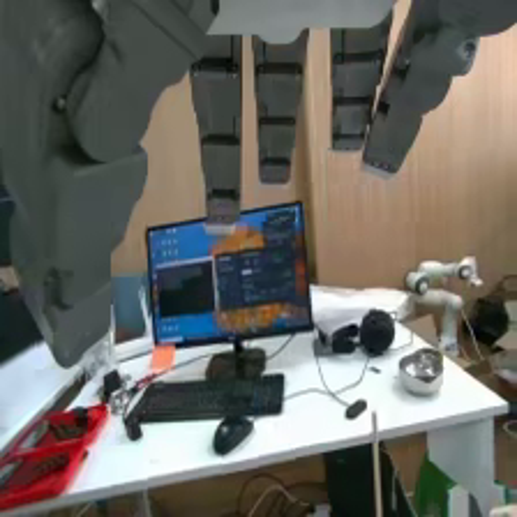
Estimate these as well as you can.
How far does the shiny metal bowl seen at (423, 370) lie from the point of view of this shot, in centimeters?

80.3 cm

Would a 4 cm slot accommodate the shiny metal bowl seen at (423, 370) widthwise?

no

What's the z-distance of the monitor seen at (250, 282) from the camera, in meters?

1.045 m

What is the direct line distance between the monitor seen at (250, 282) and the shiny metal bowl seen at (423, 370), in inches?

21.0 in

